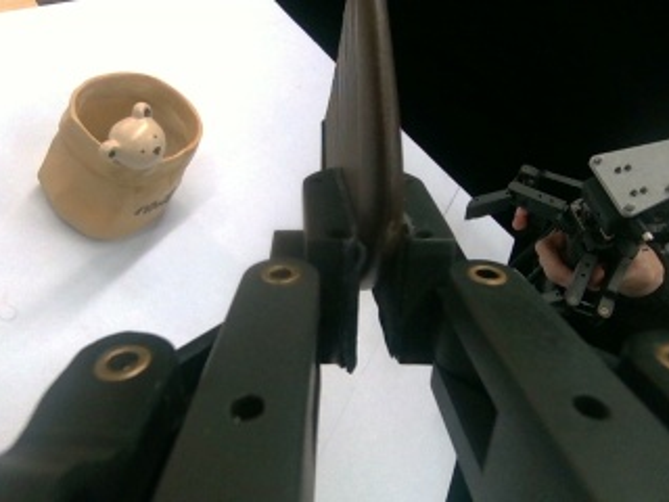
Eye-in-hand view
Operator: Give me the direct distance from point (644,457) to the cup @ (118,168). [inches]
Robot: 10
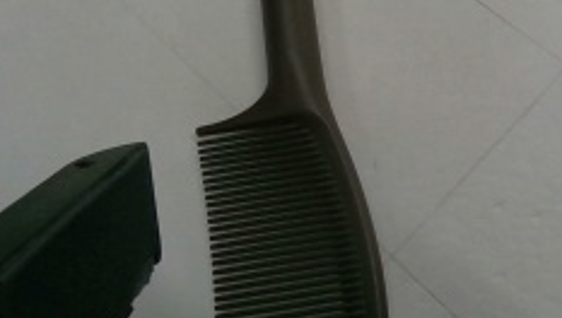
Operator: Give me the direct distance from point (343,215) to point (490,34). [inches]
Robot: 3
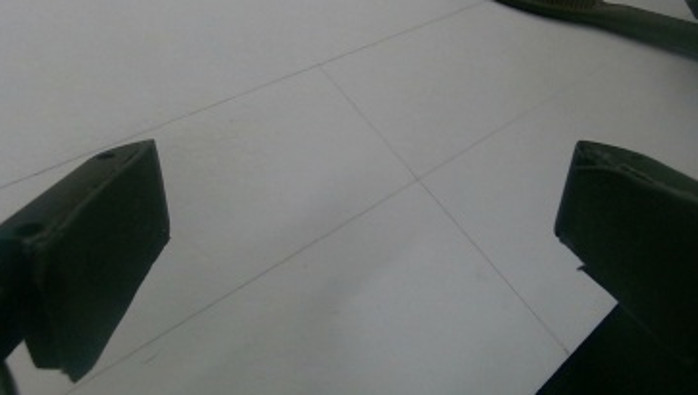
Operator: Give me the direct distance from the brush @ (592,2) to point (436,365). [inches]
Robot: 12
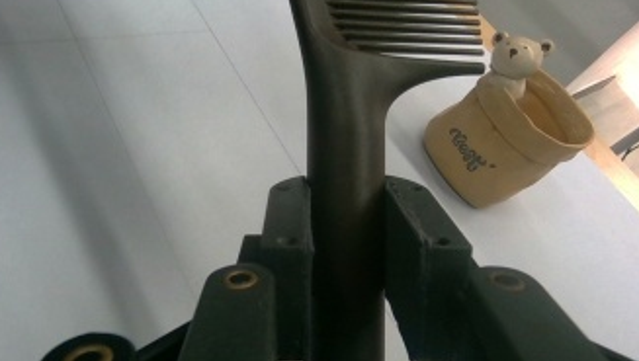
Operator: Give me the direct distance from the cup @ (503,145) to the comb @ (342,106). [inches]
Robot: 8
